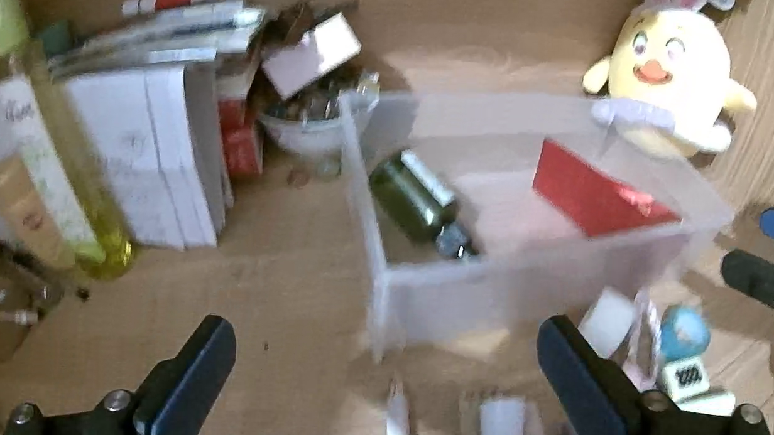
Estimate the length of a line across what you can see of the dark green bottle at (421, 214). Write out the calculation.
True size: about 4.0 cm
Endpoints: (402, 232), (449, 189)
Size in pixels = sqrt((449 - 402)^2 + (232 - 189)^2) = 64 px
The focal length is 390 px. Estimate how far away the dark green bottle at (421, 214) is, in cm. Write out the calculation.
Distance = focal length * true size / size in pixels = 390 * 4.0 / 64 = 24.4 cm
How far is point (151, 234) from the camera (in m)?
0.245
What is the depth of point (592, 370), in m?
0.076
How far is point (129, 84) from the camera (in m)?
0.170
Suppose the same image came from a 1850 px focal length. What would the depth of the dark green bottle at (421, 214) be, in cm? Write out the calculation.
Distance = focal length * true size / size in pixels = 1850 * 4.0 / 64 = 115.6 cm
